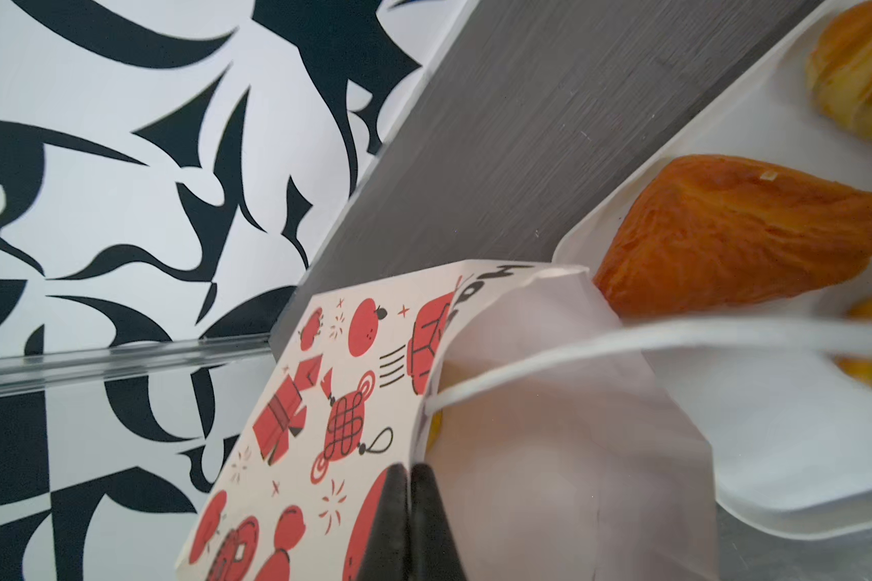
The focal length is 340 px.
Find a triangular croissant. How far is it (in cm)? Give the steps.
Location: (731, 233)
Edges: (728, 156), (747, 303)
Apparent span = sqrt((747 - 728)**2 + (303 - 156)**2) = 148 px
Physical span ~ 8.4 cm
Depth = focal length * physical span / apparent span = 340 * 8.4 / 148 = 19.3 cm
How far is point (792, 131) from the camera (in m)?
0.20
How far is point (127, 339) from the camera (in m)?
0.51
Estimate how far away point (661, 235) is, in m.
0.21
